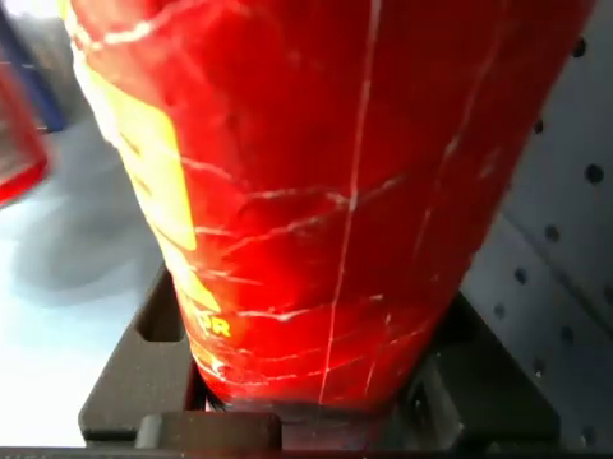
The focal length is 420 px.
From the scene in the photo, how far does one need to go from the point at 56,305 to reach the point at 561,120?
25.4 cm

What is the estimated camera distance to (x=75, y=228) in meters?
0.264

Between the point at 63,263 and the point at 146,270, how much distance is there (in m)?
0.055

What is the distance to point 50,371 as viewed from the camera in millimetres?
198

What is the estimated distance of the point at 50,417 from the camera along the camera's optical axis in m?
0.182

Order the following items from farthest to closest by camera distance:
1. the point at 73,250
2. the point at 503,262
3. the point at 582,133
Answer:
the point at 73,250 > the point at 503,262 > the point at 582,133

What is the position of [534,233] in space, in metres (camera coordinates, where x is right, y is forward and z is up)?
(0.088, 0.170, -0.002)

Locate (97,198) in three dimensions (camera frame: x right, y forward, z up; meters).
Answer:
(-0.147, 0.280, 0.022)

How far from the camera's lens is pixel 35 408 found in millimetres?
185

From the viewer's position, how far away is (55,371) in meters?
0.198

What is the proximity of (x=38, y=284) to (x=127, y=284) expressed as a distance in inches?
2.13

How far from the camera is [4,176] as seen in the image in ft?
0.568

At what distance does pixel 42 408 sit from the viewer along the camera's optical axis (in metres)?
0.185

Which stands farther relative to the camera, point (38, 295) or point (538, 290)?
point (38, 295)

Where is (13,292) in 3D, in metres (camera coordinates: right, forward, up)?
(-0.173, 0.229, -0.037)

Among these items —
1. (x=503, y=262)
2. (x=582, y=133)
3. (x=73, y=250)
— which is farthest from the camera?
(x=73, y=250)

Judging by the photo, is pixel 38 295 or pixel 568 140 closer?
pixel 568 140

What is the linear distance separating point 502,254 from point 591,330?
0.048m

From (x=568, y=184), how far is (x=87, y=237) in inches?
10.13

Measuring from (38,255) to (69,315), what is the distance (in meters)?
0.055

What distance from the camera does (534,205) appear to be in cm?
16.8

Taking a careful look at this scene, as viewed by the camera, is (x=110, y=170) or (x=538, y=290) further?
(x=110, y=170)

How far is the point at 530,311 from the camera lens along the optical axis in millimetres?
177
